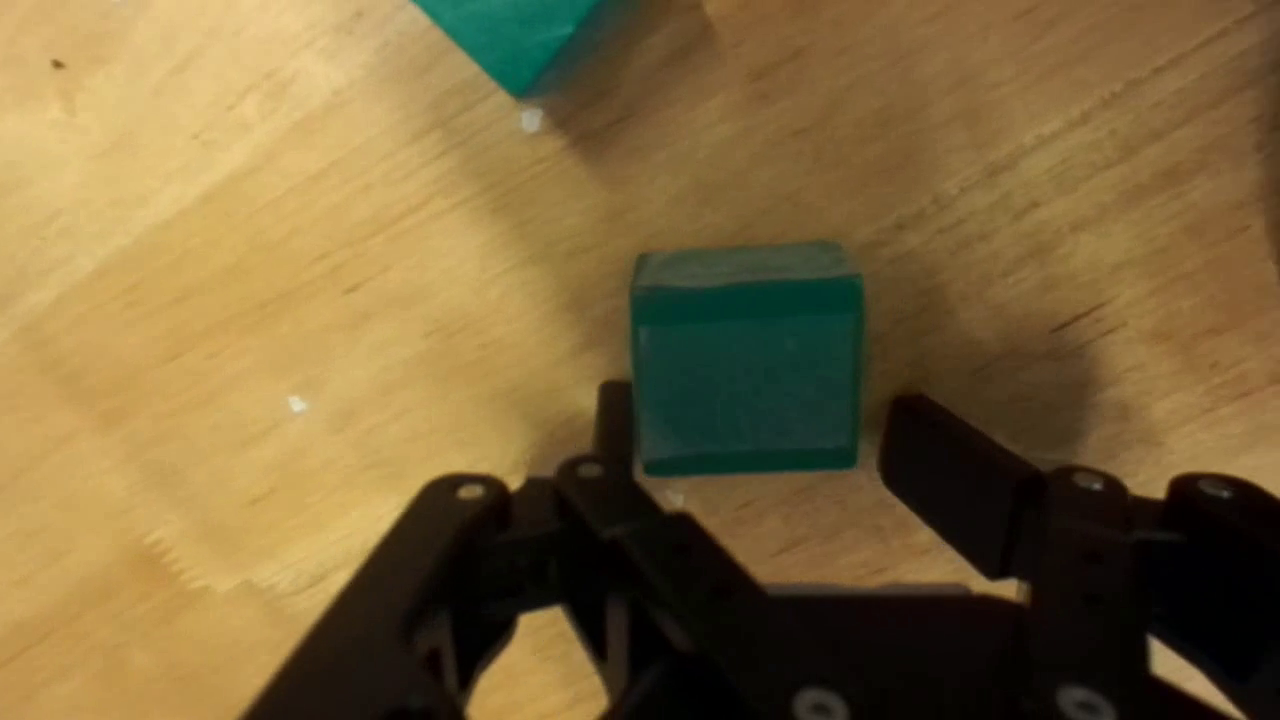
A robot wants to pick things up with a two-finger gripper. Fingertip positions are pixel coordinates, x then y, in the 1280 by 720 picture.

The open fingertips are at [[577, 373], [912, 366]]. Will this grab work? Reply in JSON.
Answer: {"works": true}

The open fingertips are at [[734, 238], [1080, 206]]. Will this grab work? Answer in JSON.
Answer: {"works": false, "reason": "finger_hits_object"}

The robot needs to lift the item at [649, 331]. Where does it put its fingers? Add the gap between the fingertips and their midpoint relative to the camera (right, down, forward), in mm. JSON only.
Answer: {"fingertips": [[584, 345], [898, 336]], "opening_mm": 64, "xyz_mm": [19, -5, 149]}

